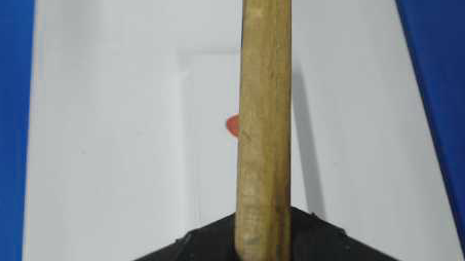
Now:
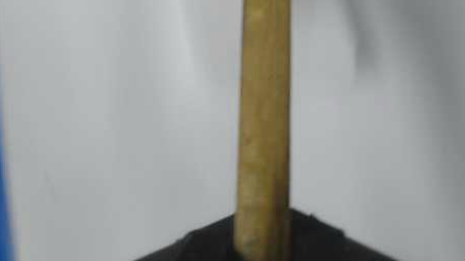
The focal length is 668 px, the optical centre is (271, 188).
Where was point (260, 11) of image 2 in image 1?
moved
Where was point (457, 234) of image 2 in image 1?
out of view
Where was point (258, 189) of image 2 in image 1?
moved
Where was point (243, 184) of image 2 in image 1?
moved
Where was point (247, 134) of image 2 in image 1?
moved
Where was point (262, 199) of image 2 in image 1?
moved
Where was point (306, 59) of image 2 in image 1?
out of view
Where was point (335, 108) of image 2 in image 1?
out of view
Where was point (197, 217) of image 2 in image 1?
out of view
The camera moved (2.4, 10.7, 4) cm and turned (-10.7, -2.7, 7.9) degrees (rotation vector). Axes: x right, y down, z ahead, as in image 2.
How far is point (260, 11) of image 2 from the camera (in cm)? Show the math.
In image 1: it moved, so can't triangulate
Estimated depth: about 13.8 cm
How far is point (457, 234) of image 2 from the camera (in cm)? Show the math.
In image 1: out of view, so can't triangulate
Estimated depth: about 25.7 cm
